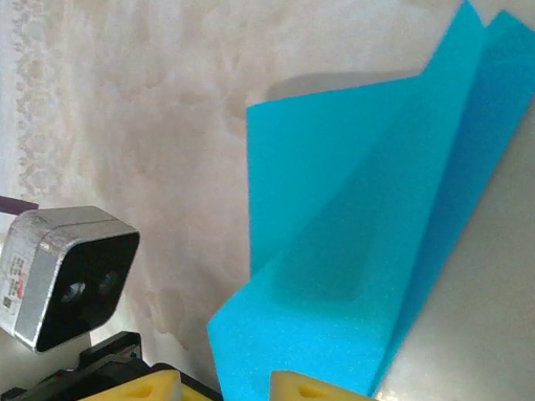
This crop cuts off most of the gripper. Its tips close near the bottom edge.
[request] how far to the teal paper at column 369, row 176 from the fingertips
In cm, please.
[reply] approximately 6.4 cm
